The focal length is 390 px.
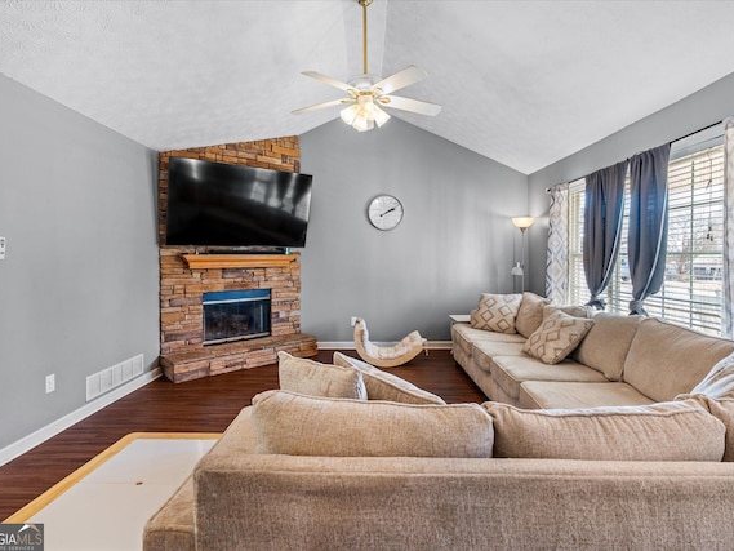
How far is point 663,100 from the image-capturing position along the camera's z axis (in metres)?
2.95

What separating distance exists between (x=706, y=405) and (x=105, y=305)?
401 centimetres

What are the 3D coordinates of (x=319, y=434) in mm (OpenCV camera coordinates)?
(-135, 451, 1119)

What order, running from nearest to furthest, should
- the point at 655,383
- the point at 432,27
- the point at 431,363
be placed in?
1. the point at 655,383
2. the point at 432,27
3. the point at 431,363

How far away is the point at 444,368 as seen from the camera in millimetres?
4542

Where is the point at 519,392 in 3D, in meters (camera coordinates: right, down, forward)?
(1.05, 0.81, 2.70)

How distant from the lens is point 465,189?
551 cm

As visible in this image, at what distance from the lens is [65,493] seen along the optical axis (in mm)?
2150

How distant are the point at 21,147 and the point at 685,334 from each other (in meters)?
4.36

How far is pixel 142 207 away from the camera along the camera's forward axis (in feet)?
13.1

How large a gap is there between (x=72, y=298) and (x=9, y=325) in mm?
551

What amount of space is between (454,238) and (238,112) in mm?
3166

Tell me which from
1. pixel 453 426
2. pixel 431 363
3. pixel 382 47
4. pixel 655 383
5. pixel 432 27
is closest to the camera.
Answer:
pixel 453 426

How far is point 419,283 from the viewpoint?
551 cm

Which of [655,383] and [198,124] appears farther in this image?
[198,124]

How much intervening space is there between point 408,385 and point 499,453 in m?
0.43

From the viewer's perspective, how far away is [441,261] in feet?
18.1

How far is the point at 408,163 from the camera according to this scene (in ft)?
17.9

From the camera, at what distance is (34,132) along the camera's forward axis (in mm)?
2704

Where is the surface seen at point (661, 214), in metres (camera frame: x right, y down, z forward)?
(2.28, -0.47, 3.00)

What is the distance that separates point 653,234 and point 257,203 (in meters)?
3.96

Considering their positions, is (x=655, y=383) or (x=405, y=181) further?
(x=405, y=181)

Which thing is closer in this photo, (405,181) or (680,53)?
(680,53)
